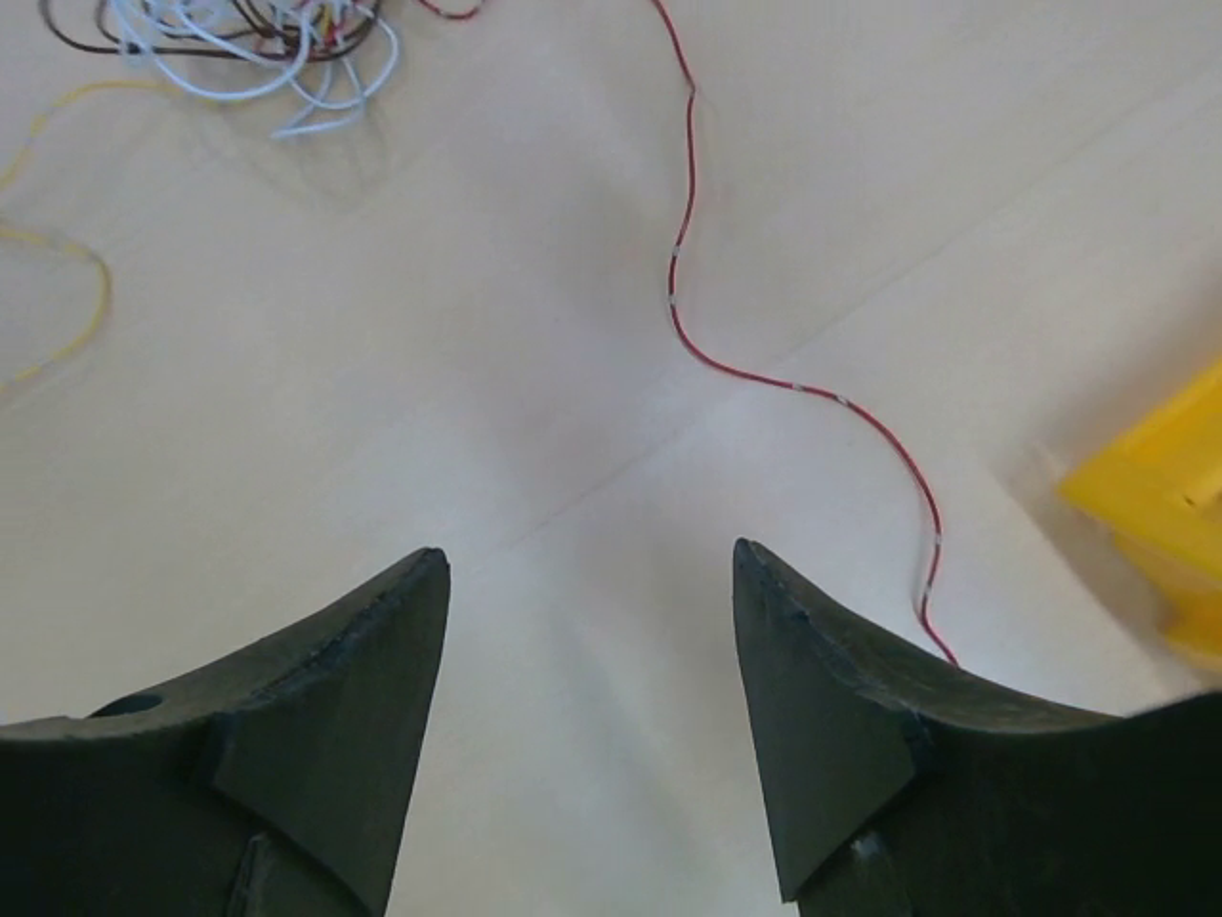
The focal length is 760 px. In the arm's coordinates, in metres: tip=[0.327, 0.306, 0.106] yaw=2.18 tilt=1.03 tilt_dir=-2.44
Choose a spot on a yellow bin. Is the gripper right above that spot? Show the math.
Yellow bin: pixel (1152, 486)
Going straight down, the gripper lands at: (643, 566)
Offset right in the image ≈ 0.122 m
Offset up in the image ≈ 0.015 m
Image right, in the arm's axes = (cos(yaw), sin(yaw)) = (cos(2.18), sin(2.18)) = (-0.572, 0.820)
Image up, in the arm's axes = (-sin(yaw), cos(yaw)) = (-0.820, -0.572)
Move = offset right · image right + offset up · image up = 0.122 · (-0.572, 0.820) + 0.015 · (-0.820, -0.572) = (-0.082, 0.091) m
New position = tip + move = (0.327, 0.306) + (-0.082, 0.091) = (0.245, 0.397) m
Distance to move = √((-0.082)² + 0.091²) = 0.122 m
Lined up (within 0.02 m)? 0.122 ≥ 0.02, so no
